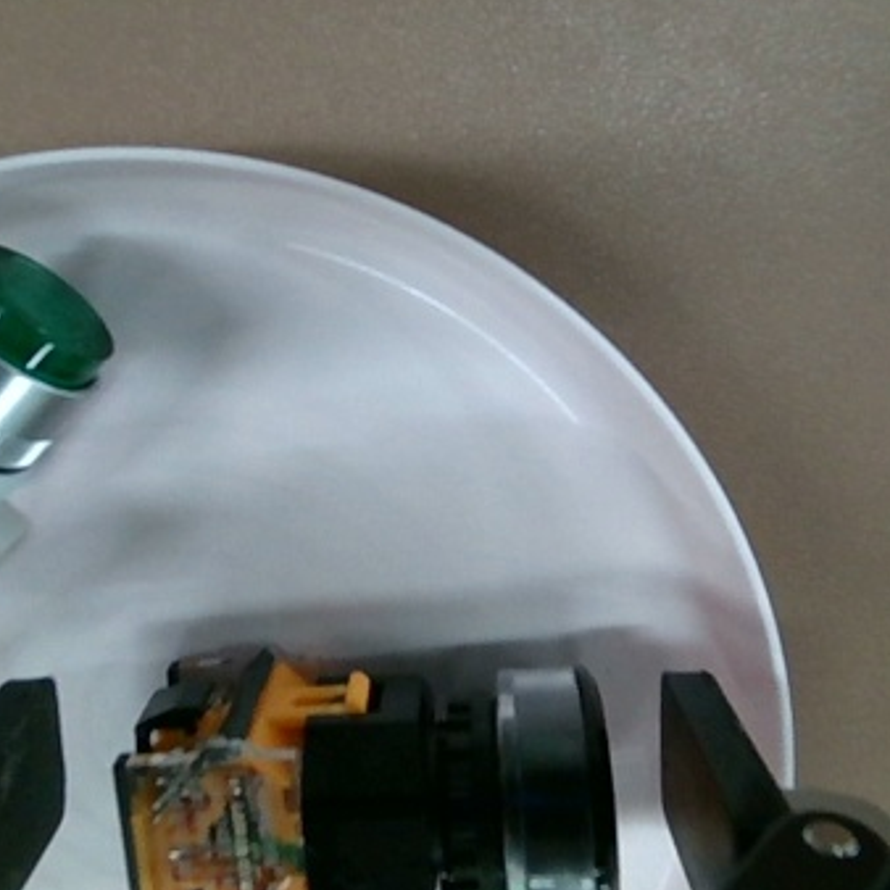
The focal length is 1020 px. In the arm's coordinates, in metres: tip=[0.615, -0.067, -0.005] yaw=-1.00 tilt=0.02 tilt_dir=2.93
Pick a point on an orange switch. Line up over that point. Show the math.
Orange switch: at (367, 804)
Going straight down, the gripper lands at: (359, 693)
Offset right in the picture: about 0.003 m
Offset up in the picture: about -0.002 m
Picture right, in the arm's axes = (cos(yaw), sin(yaw)) = (cos(-1.00), sin(-1.00)) = (0.540, -0.841)
Picture up, in the arm's axes = (-sin(yaw), cos(yaw)) = (0.841, 0.540)
Move = offset right * picture right + offset up * picture up = 0.003 * (0.540, -0.841) + (-0.002) * (0.841, 0.540) = (0.000, -0.004) m
Goal = tip + move = (0.615, -0.067) + (0.000, -0.004) = (0.615, -0.071) m
Length of the move = sqrt(0.000^2 + (-0.004)^2) = 0.004 m
Lined up already (within 0.02 m)? 0.004 < 0.02, so yes
